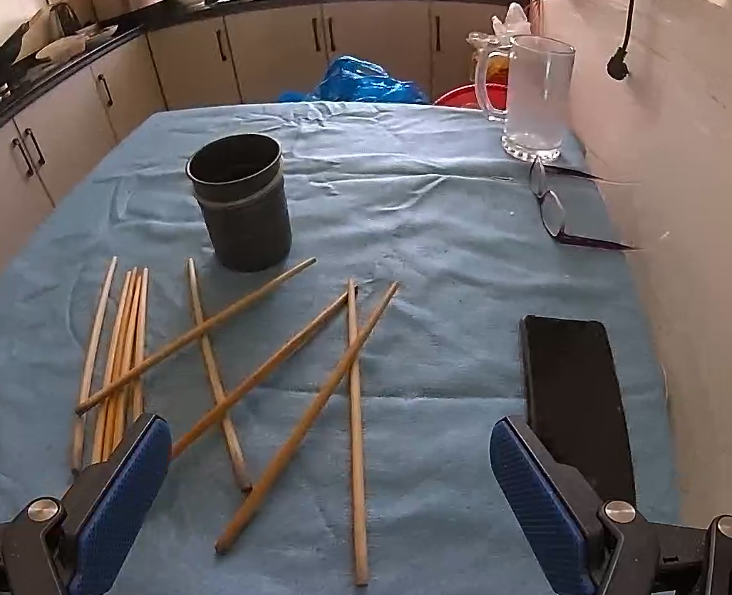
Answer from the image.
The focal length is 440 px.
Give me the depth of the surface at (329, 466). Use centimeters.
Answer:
approximately 26 centimeters
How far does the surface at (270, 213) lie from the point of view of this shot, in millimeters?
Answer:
approximately 358 millimeters
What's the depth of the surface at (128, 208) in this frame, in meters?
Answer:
approximately 0.48 meters
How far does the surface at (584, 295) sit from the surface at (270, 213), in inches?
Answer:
approximately 11 inches
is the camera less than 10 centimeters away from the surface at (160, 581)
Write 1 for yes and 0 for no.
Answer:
0
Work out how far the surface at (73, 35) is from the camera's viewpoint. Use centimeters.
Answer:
approximately 129 centimeters
